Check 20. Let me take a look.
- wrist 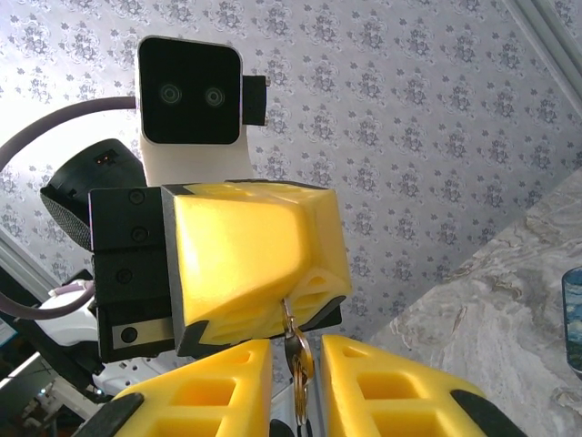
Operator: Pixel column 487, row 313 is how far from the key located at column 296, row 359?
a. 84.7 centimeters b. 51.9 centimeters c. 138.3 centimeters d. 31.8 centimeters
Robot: b
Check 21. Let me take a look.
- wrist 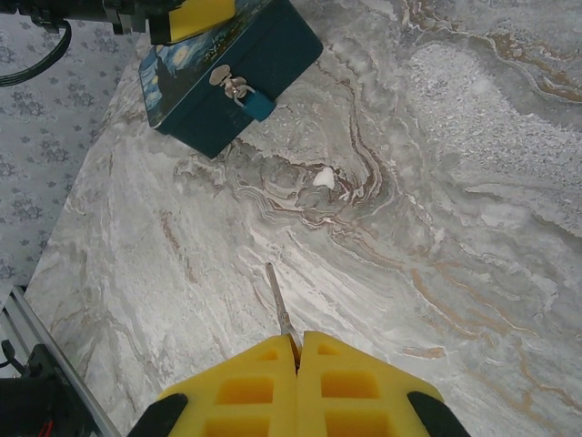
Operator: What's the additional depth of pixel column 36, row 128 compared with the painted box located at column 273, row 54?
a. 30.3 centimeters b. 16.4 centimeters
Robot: a
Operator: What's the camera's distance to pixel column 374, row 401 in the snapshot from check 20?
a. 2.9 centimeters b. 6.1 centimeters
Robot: b
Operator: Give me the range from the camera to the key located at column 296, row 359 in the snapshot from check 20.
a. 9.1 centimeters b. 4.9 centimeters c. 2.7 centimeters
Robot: a
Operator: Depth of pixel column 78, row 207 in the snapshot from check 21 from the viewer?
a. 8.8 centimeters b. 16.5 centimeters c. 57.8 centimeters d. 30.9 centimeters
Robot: c
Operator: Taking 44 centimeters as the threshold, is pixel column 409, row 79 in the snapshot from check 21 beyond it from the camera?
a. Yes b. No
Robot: b
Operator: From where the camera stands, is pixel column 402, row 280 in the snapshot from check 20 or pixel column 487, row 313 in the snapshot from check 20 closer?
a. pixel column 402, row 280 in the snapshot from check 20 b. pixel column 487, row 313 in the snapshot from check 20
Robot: b
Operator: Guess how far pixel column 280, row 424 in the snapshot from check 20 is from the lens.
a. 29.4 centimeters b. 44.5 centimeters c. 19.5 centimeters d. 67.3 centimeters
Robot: b
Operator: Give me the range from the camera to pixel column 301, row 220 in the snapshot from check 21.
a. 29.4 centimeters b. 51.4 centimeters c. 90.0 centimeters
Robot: a
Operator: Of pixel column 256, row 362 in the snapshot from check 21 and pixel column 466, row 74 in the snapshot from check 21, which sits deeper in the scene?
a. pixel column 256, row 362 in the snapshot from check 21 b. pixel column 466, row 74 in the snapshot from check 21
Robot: b
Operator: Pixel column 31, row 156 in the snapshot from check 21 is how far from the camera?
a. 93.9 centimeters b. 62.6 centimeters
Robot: b
